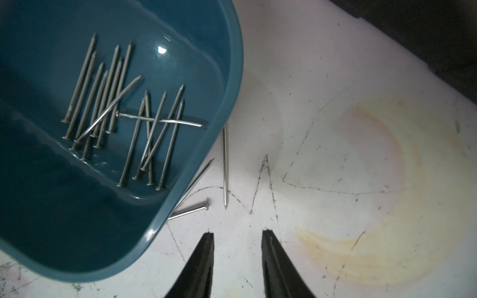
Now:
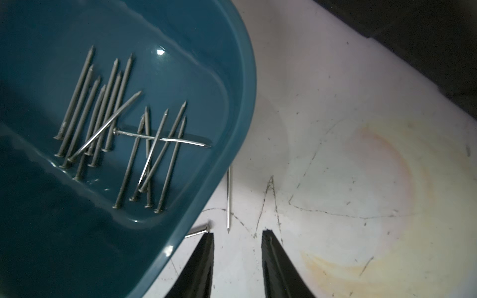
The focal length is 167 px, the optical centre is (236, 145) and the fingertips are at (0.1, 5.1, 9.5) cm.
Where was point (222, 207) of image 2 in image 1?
[219, 185]
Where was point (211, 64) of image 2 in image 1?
[205, 47]
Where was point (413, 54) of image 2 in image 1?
[401, 31]
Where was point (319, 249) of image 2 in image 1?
[312, 224]
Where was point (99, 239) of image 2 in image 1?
[104, 213]
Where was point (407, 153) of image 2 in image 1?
[397, 131]
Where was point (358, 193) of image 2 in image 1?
[350, 170]
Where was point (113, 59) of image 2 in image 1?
[114, 46]
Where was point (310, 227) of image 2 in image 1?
[303, 203]
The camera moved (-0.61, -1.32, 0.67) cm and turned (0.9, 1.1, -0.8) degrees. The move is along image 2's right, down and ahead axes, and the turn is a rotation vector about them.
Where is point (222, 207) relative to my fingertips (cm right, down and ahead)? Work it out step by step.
Match in image 1: (219, 185)
Lens distortion: small
Without the rotation = (219, 185) rotated by (-0.9, -1.1, 0.8) degrees = (215, 188)
Parallax in y = 188 − 207 = -19 px
Pixels from centre = 188 − 145 = 43 px
Depth = (focal length × move down − pixels from centre × move ahead) / parallax = (167 × (-1.32) − 43 × 0.67) / (-19) = (-220.44 − 28.81) / (-19) = -249.25 / (-19) = 13.1 cm
Right of the camera ≈ -1.1 cm
Down from the camera ≈ 4.5 cm
Offset = (right, down, depth) − fingertips = (-1.1, 4.5, 13.1) − (0.1, 5.1, 9.5) = (-1.2, -0.6, 3.6) cm
Is that point where the fingertips would close? no
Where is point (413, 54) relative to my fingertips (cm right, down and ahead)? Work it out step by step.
Match in image 1: (401, 31)
Lens distortion: small
Without the rotation = (401, 31) rotated by (-0.9, -1.1, 0.8) degrees = (395, 39)
Parallax in x = 395 − 413 = -18 px
Pixels from centre = 395 − 236 = 159 px
Depth = (focal length × move right − pixels from centre × move ahead) / parallax = (167 × (-0.61) − 159 × 0.67) / (-18) = (-101.87 − 106.53) / (-18) = -208.4 / (-18) = 11.6 cm
Right of the camera ≈ 12.3 cm
Down from the camera ≈ -5.9 cm
Offset = (right, down, depth) − fingertips = (12.3, -5.9, 11.6) − (0.1, 5.1, 9.5) = (12.2, -11.0, 2.1) cm
Is that point where the fingertips would close? no
